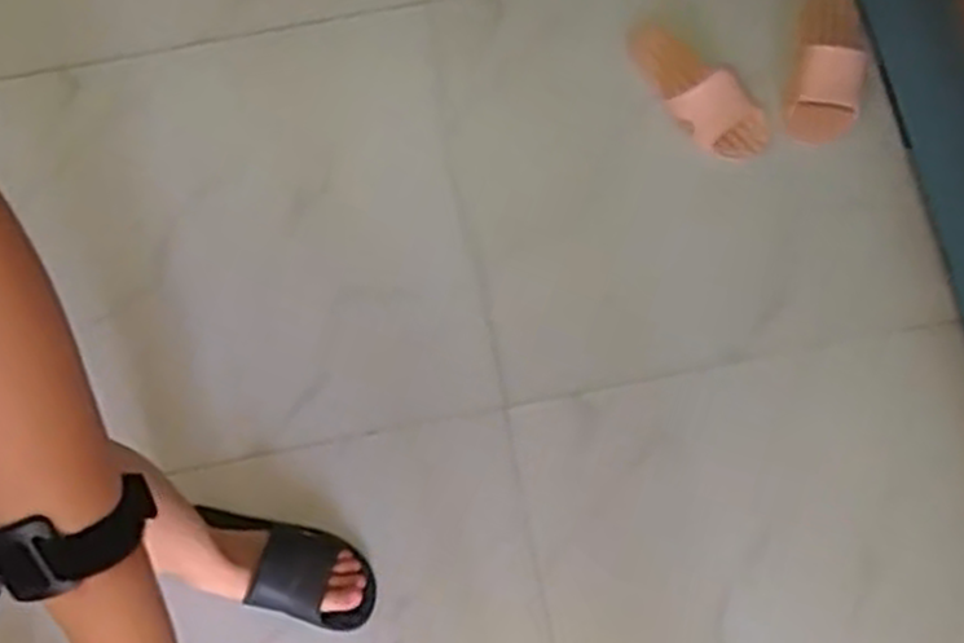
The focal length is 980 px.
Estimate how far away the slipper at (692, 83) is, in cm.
134.4
